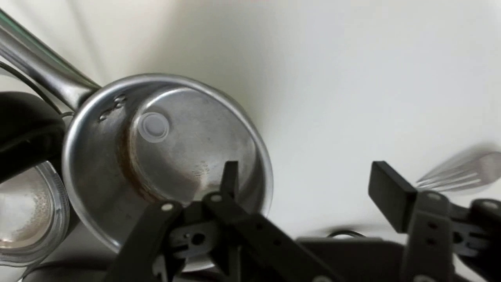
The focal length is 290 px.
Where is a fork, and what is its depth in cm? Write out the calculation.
Pixel: (475, 173)
Endpoints: (457, 165), (465, 189)
Apparent span = sqrt((465 - 457)**2 + (189 - 165)**2) = 25 px
Physical span ~ 2.5 cm
Depth = focal length * physical span / apparent span = 290 * 2.5 / 25 = 29.0 cm
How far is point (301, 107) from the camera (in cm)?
27.0
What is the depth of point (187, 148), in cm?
27.8
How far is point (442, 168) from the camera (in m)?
0.278
